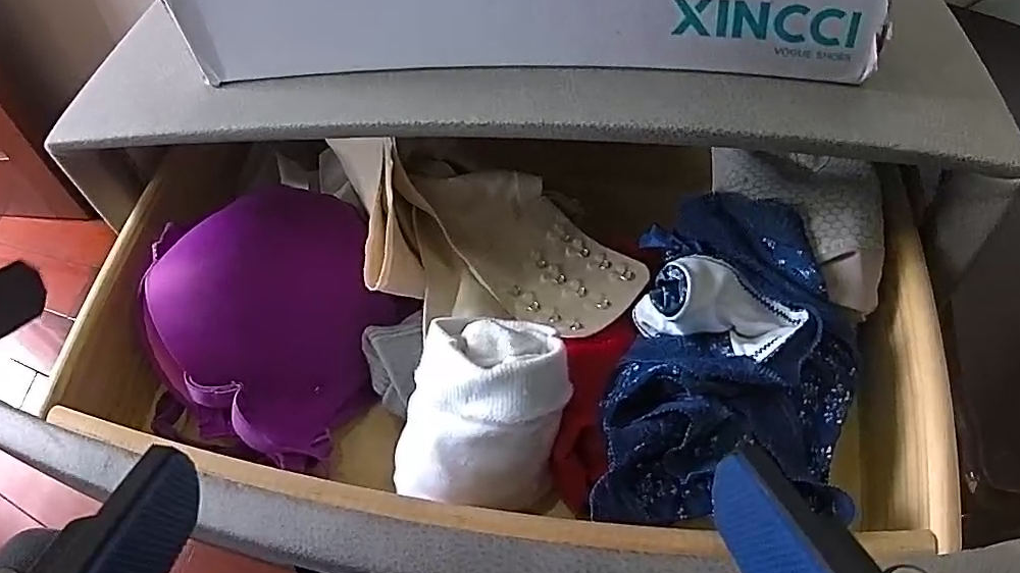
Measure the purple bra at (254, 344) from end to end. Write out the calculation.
Real size ≈ 13.8 cm
Endpoints: (216, 437), (318, 193)
Apparent size = √((318 - 216)² + (437 - 193)²) = 264 px
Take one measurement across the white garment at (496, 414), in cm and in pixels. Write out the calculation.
Real size ≈ 5.8 cm
Endpoints: (412, 395), (556, 429)
Apparent size = √((556 - 412)² + (429 - 395)²) = 148 px
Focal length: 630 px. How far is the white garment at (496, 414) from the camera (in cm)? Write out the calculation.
Distance from the camera = focal length × real size / apparent size = 630 × 5.8 / 148 = 24.7 cm
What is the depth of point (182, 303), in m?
0.29
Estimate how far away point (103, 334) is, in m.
0.31
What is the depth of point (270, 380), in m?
0.29
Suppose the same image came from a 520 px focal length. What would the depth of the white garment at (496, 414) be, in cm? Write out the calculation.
Distance from the camera = focal length × real size / apparent size = 520 × 5.8 / 148 = 20.4 cm
